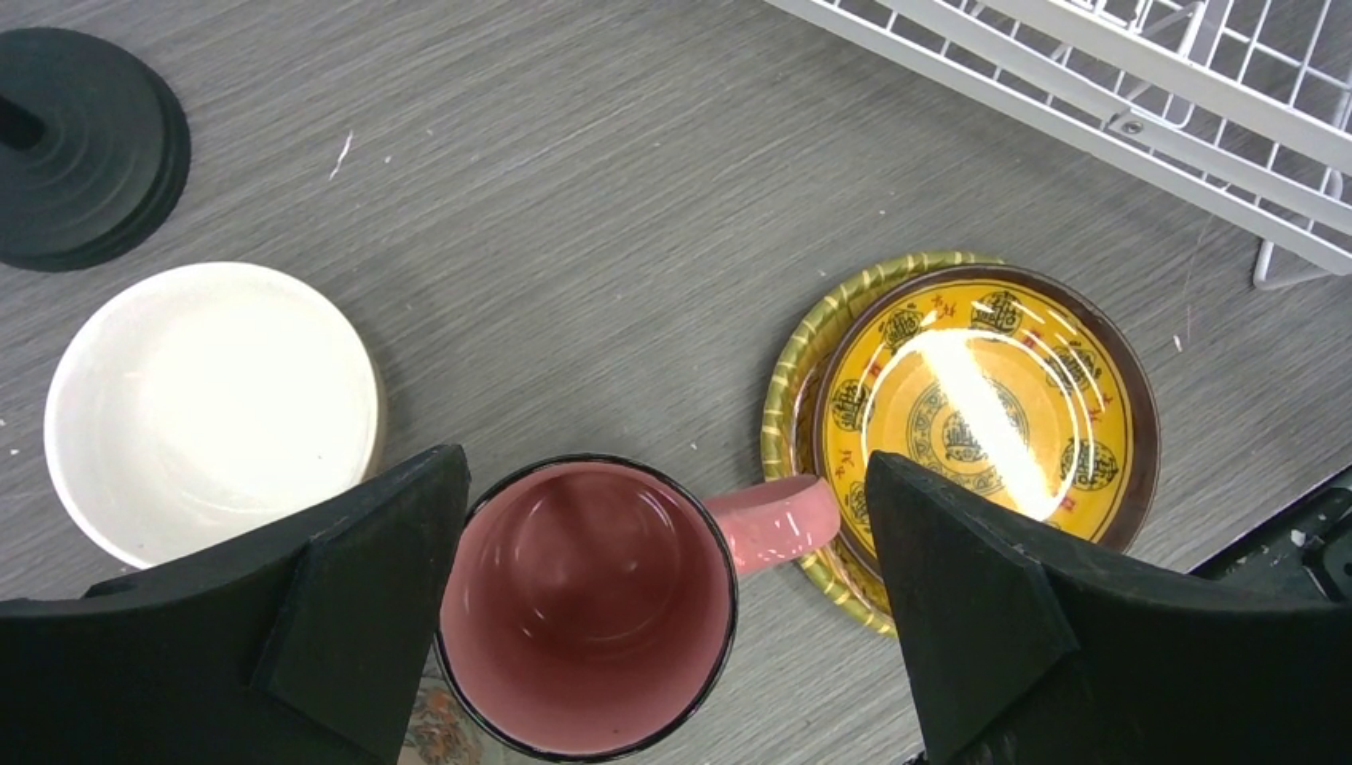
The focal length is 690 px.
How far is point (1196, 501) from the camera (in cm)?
33.5
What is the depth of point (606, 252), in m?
0.327
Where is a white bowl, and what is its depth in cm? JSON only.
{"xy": [212, 418], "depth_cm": 27.9}
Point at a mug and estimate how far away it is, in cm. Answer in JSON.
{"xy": [589, 604], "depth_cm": 30.0}
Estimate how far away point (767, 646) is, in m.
0.311
